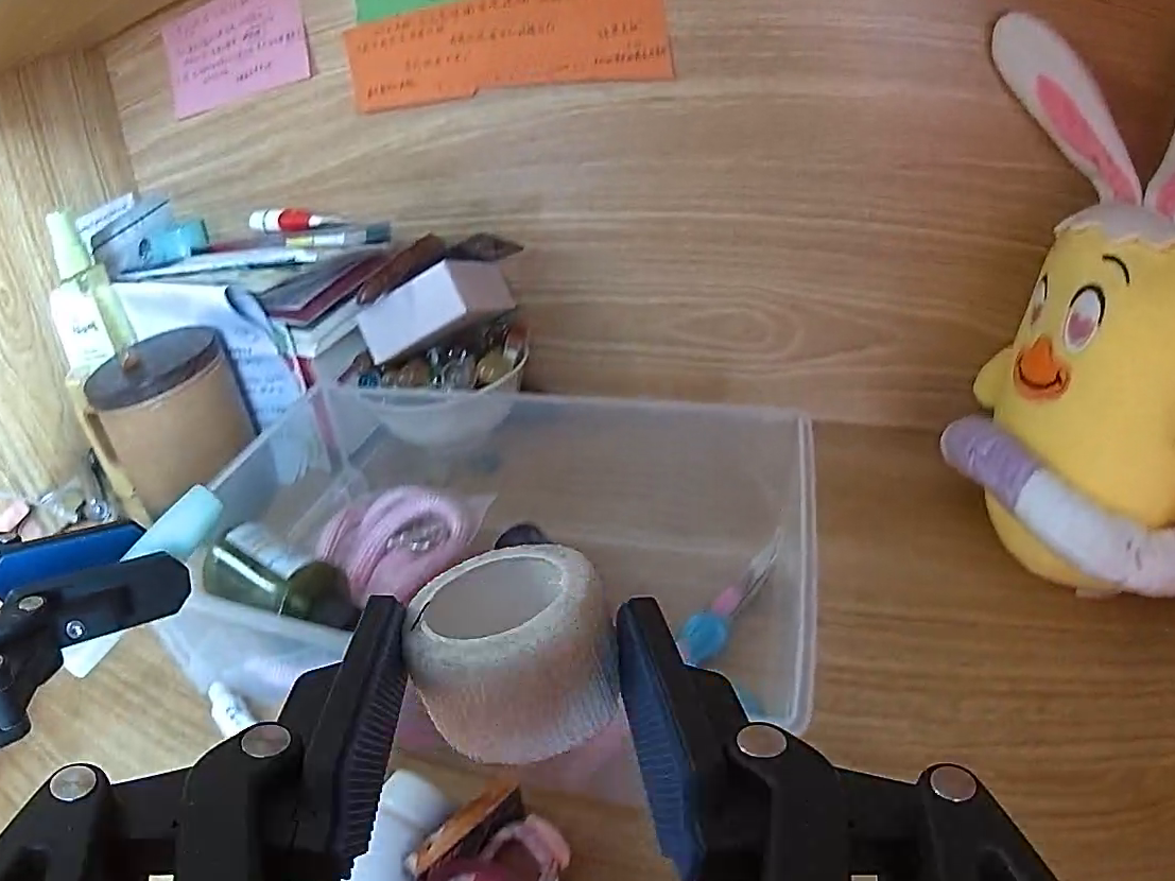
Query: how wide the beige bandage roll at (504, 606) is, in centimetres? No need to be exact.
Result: I'd estimate 4 centimetres.
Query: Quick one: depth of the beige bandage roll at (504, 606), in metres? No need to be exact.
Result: It's 0.12 metres away.
